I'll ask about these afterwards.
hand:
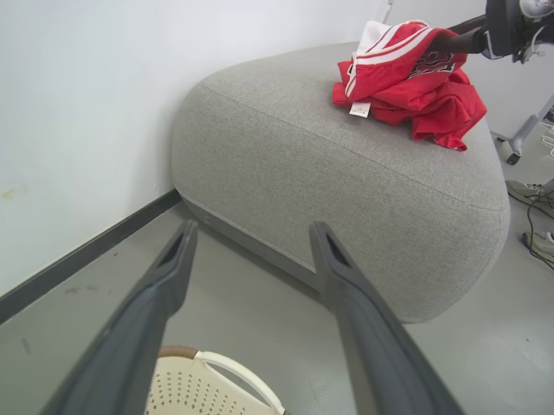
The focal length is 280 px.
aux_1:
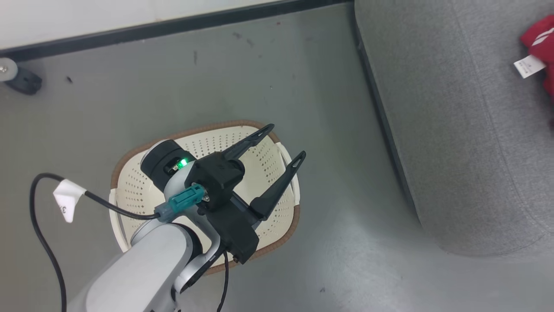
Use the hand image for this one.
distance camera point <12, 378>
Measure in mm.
Approximately 340 mm.
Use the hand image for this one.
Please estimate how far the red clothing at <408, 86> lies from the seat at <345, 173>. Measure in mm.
Straight line: 140 mm.
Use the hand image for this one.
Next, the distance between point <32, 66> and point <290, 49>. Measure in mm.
It comes to 659 mm.
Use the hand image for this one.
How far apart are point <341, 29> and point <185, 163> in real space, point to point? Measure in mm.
Looks like 886 mm.
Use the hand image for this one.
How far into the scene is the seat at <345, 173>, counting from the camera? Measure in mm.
It's 409 mm away.
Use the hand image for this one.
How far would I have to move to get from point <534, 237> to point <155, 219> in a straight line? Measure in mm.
Estimated: 1150 mm.
